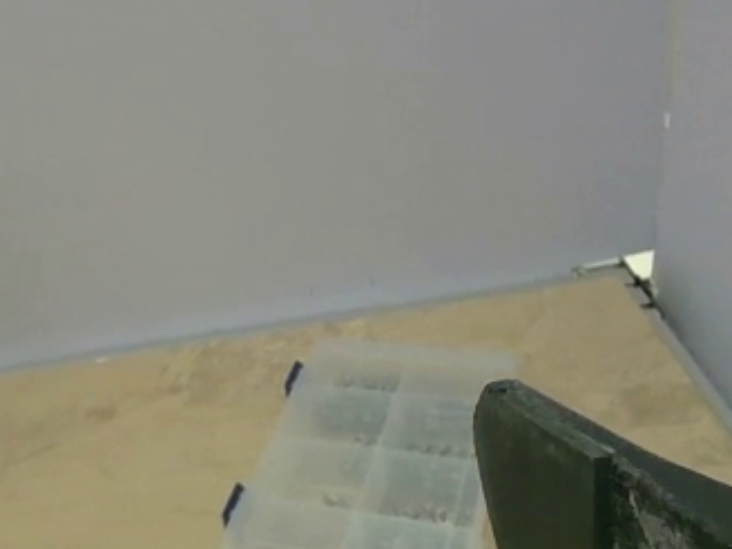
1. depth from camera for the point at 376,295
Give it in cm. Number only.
80.6
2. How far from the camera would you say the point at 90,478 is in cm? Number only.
63.4
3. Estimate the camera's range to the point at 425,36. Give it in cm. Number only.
71.1
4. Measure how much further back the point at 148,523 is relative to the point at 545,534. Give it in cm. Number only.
47.2
